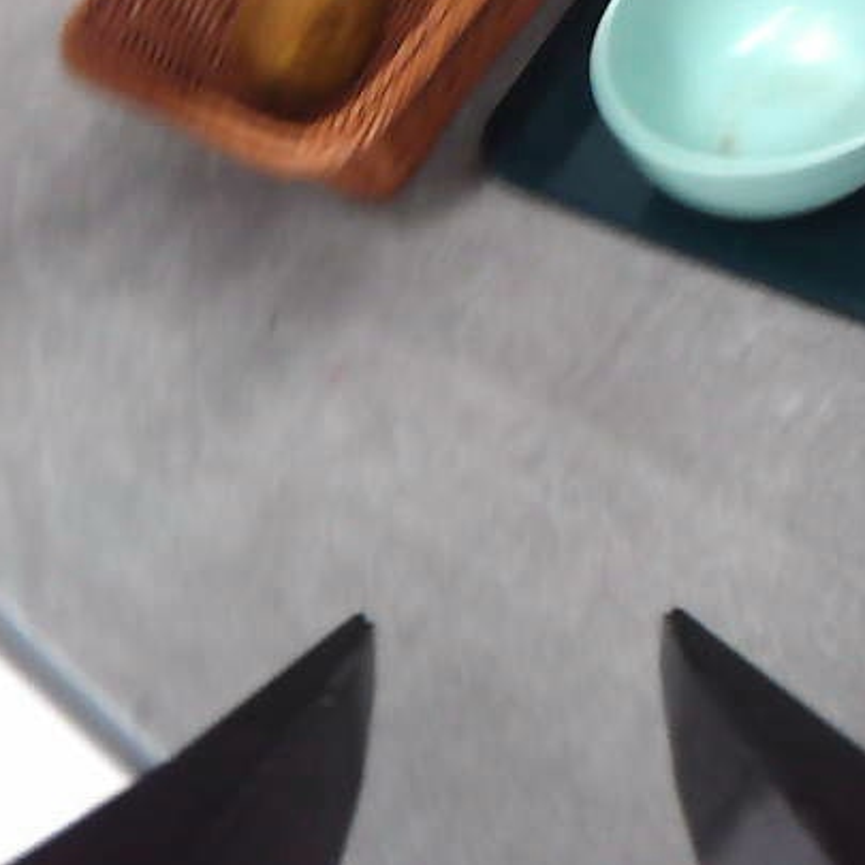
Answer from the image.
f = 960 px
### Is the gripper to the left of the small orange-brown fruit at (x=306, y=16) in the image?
no

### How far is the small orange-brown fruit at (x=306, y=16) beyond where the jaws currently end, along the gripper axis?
34.0cm from the fingertips.

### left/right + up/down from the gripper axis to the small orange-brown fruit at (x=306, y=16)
Move 8.8cm to the left and 8.1cm up.

